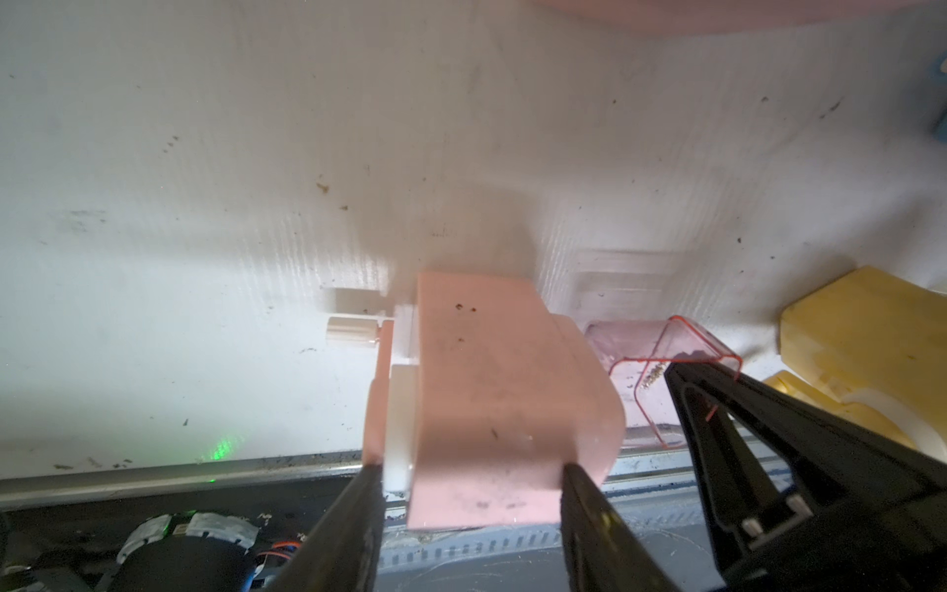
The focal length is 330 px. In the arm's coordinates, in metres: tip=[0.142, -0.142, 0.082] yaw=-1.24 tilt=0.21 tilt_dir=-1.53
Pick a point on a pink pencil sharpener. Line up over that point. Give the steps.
Pink pencil sharpener: at (492, 389)
Where the gripper would land: (472, 482)
Offset right in the picture: about 0.007 m
Offset up in the picture: about 0.025 m
Picture right, in the arm's axes = (cos(yaw), sin(yaw)) = (cos(-1.24), sin(-1.24)) = (0.325, -0.946)
Picture up, in the arm's axes = (-sin(yaw), cos(yaw)) = (0.946, 0.325)
Move = offset right * picture right + offset up * picture up = 0.007 * (0.325, -0.946) + 0.025 * (0.946, 0.325) = (0.026, 0.002) m
Target = tip + move = (0.142, -0.142) + (0.026, 0.002) = (0.168, -0.140) m
Distance to move = sqrt(0.026^2 + 0.002^2) = 0.026 m
Lined up before moving (within 0.02 m)? 0.026 >= 0.02, so no
